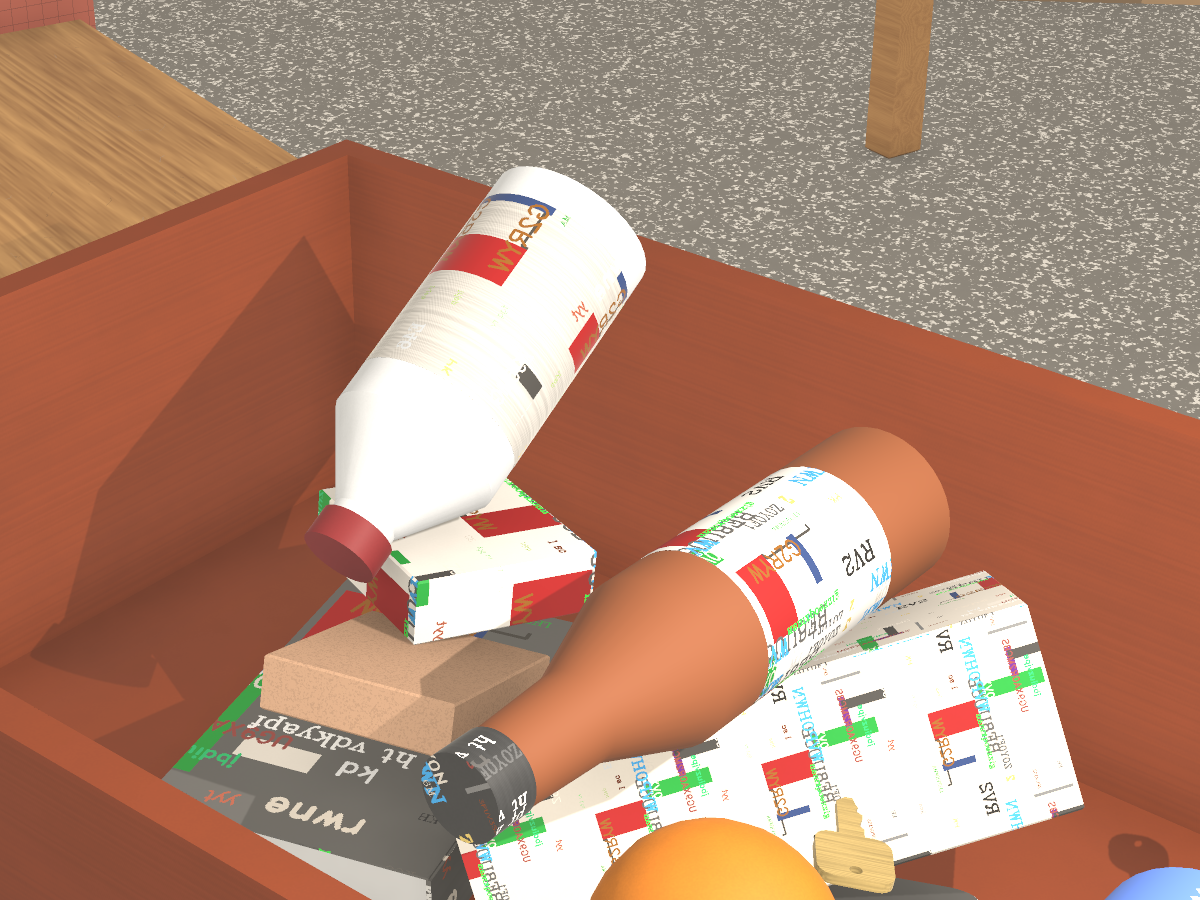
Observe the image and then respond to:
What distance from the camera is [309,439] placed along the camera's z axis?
3.566ft

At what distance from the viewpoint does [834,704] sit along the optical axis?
2.490ft

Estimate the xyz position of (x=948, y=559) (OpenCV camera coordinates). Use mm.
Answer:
(140, 44, 912)

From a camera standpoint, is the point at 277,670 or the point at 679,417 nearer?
the point at 277,670

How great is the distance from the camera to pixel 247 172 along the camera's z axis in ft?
4.817

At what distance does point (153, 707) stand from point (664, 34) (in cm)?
285.0

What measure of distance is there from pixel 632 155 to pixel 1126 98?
79.8 centimetres

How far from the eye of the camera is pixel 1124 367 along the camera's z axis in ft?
8.713

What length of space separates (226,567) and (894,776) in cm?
39.5

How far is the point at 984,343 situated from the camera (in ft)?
8.876

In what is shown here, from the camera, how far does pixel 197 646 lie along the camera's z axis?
98.8 cm

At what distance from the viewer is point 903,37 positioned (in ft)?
10.264

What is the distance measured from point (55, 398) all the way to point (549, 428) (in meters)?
0.221

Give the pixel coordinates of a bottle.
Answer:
(474,364)

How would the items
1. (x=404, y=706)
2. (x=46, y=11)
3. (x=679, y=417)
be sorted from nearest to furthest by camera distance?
(x=404, y=706)
(x=679, y=417)
(x=46, y=11)

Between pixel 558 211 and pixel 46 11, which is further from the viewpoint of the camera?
pixel 46 11

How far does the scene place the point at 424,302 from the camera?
855mm

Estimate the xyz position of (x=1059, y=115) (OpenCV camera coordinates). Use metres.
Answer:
(0.685, -0.499, 3.378)
